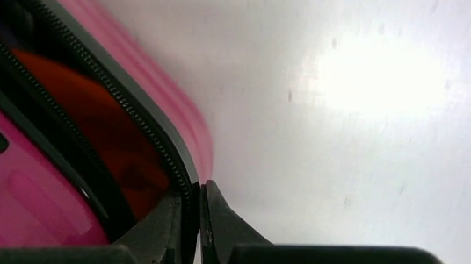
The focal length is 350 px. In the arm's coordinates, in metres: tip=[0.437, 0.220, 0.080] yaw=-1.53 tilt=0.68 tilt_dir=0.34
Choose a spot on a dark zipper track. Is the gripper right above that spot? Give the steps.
Dark zipper track: at (184, 187)
Where the gripper would land: (222, 141)
Error right in the picture: about 0.004 m
Error up in the picture: about 0.009 m (as if seen from straight overhead; perspective puts the point's pixel below the landing spot)
Picture right, in the arm's axes = (cos(yaw), sin(yaw)) = (cos(-1.53), sin(-1.53)) = (0.041, -0.999)
Picture up, in the arm's axes = (-sin(yaw), cos(yaw)) = (0.999, 0.041)
Move = error right * picture right + error up * picture up = 0.004 * (0.041, -0.999) + 0.009 * (0.999, 0.041) = (0.009, -0.004) m
Target = tip + move = (0.437, 0.220) + (0.009, -0.004) = (0.446, 0.216) m
Distance to move = sqrt(0.009^2 + (-0.004)^2) = 0.010 m
Lined up (within 0.02 m)? 0.010 < 0.02, so yes
